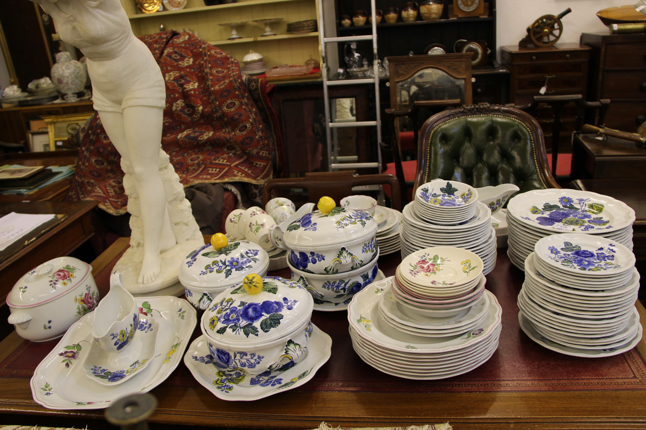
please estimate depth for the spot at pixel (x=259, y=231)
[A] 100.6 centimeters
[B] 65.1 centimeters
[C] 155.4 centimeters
[C]
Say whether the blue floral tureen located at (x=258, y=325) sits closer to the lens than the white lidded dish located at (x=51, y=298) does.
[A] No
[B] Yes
[B]
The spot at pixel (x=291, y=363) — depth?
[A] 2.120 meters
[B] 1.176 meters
[B]
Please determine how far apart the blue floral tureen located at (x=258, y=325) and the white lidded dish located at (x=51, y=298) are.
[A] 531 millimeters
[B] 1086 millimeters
[A]
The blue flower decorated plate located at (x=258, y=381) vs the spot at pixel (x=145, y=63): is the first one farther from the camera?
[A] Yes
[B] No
[B]
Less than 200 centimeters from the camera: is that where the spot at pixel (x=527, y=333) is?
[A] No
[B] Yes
[B]
